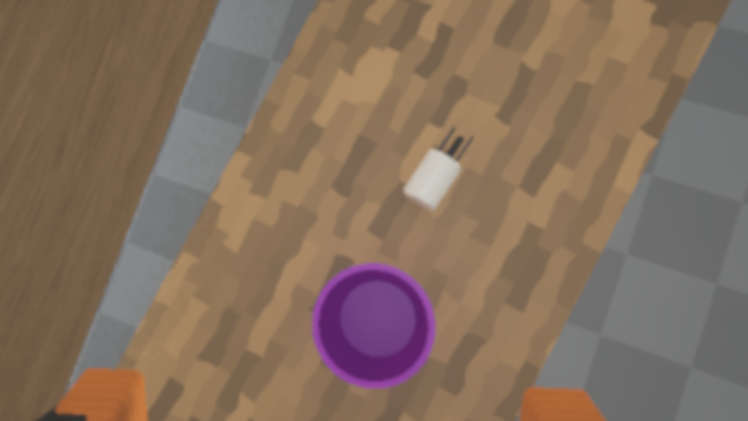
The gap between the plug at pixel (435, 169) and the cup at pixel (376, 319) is 0.05 meters.
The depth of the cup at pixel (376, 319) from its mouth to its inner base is 0.05 meters.
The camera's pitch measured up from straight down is 8°.
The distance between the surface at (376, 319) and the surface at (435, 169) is 0.10 meters.
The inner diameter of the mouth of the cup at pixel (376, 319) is 0.06 meters.
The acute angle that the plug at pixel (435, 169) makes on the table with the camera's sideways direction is 56°.
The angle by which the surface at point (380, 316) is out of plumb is 90°.
